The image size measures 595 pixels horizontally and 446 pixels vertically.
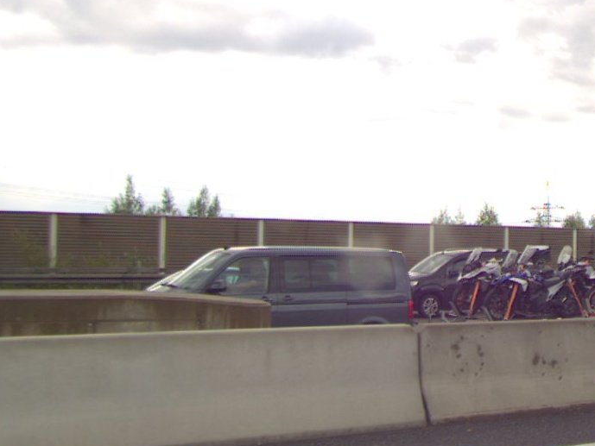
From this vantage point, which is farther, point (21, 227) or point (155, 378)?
point (21, 227)

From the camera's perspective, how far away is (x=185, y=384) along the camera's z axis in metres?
6.38

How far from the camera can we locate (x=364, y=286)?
14.3m

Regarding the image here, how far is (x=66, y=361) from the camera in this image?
6082 millimetres

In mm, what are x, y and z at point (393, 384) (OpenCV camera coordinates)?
(346, 552, 3012)

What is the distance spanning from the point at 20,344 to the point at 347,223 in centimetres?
3259

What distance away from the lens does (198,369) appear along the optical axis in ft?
20.7

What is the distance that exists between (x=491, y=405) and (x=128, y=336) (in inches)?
152

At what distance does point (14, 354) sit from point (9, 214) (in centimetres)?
2976

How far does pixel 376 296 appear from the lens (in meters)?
14.4

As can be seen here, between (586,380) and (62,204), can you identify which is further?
(62,204)

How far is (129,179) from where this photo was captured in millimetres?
53728

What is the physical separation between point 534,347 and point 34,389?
4.05 meters

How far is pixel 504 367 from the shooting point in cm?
289

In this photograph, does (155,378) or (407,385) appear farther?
(155,378)

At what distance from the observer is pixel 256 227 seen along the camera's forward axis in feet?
122

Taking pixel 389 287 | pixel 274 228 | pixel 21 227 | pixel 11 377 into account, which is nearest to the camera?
pixel 11 377

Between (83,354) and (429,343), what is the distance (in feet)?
12.2

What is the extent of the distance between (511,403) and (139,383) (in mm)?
3832

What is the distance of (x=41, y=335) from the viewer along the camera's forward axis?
7.46 meters

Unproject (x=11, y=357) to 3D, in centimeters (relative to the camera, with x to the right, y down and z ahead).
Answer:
(-180, 85, 599)

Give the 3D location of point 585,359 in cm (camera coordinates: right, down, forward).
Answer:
(104, 48, 295)

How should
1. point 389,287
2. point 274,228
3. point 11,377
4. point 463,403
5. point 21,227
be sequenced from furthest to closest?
point 274,228 → point 21,227 → point 389,287 → point 11,377 → point 463,403
